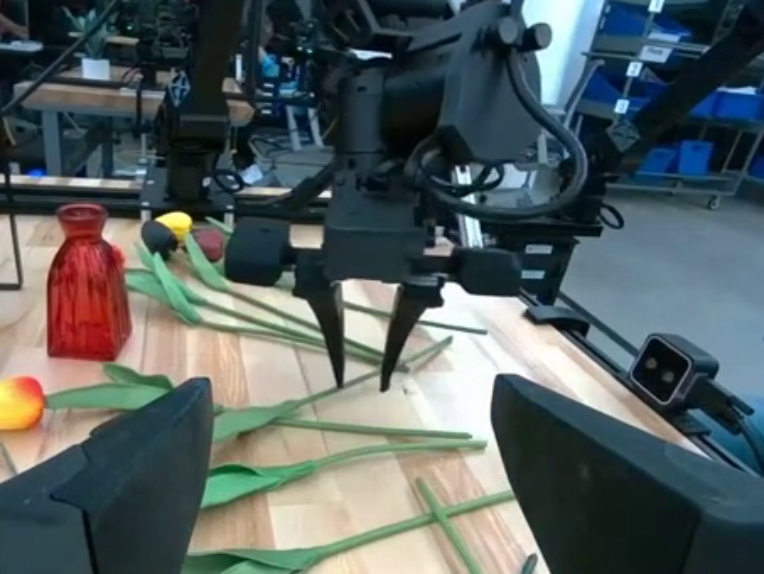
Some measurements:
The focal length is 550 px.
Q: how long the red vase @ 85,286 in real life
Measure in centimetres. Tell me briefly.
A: Tip to tip, the red vase @ 85,286 measures about 11.9cm.
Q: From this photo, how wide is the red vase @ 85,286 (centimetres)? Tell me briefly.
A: The red vase @ 85,286 is approximately 5.4cm in width.
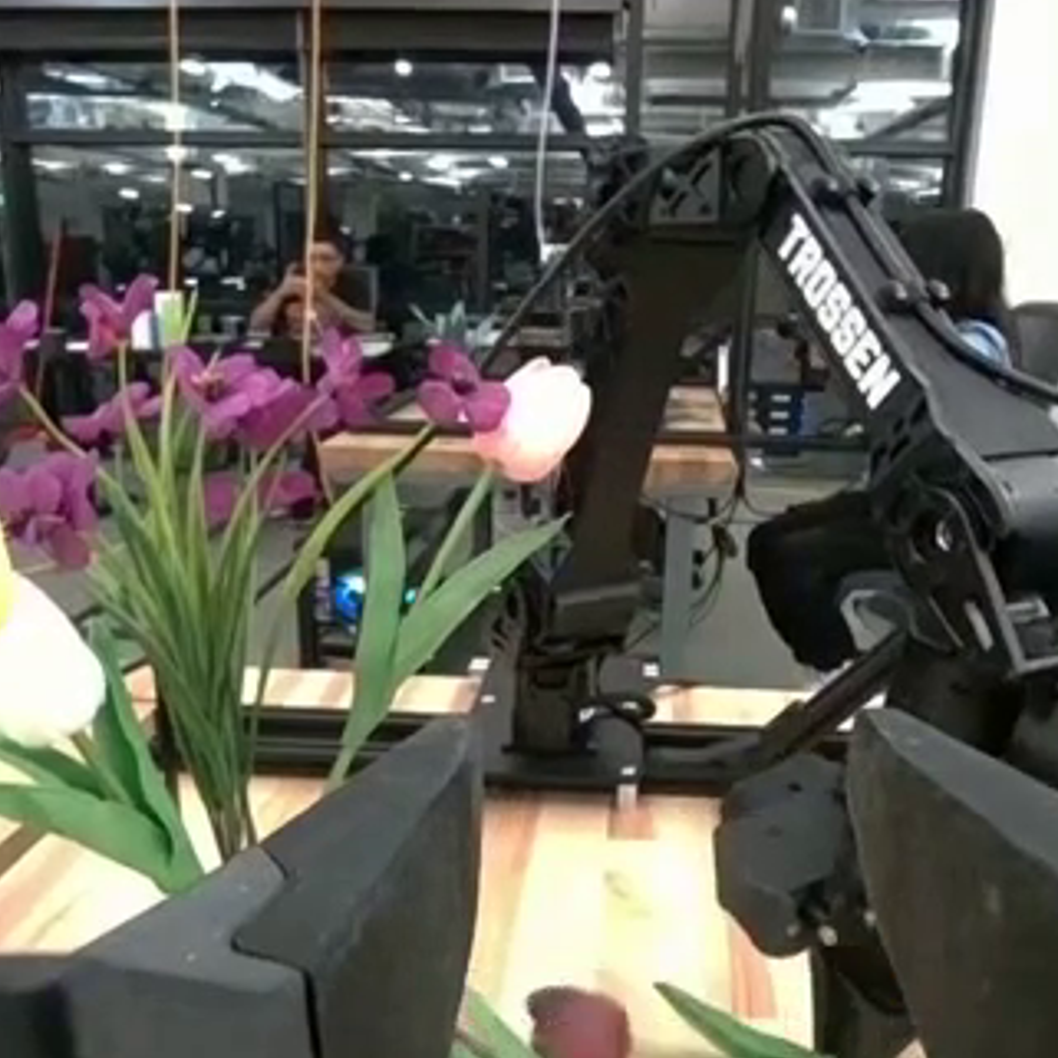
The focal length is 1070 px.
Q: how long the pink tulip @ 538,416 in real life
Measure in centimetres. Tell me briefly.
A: Tip to tip, the pink tulip @ 538,416 measures about 5.0cm.
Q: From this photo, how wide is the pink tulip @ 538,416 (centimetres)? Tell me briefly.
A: The pink tulip @ 538,416 is approximately 3.0cm in width.
